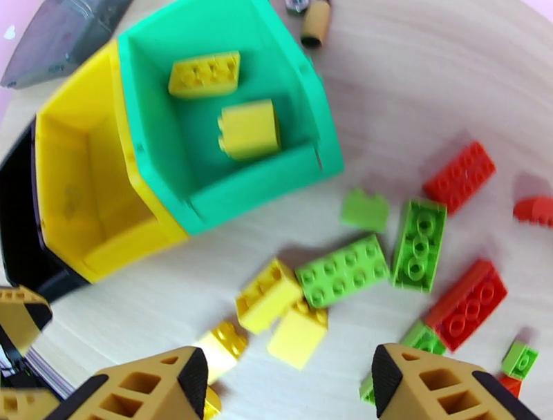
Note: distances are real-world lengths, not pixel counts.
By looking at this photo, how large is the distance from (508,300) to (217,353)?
0.259m

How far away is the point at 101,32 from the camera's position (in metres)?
0.249

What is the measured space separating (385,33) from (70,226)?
0.343m

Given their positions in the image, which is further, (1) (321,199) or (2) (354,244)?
(1) (321,199)

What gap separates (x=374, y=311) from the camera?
0.706ft

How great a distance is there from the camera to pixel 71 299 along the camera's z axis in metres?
0.261

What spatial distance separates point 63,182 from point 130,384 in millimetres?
234

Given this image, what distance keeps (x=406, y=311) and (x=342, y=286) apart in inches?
2.55

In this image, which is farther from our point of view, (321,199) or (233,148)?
(321,199)

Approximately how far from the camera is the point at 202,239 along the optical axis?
23.8 cm

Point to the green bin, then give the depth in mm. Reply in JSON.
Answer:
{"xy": [228, 186], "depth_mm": 189}

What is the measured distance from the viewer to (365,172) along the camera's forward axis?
221 millimetres

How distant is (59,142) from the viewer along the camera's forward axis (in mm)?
213

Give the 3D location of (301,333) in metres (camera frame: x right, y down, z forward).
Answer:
(0.011, 0.081, 0.192)

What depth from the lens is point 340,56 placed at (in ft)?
0.748

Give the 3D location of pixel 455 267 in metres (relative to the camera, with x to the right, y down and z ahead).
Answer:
(0.141, 0.041, 0.206)

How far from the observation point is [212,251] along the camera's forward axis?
0.775ft
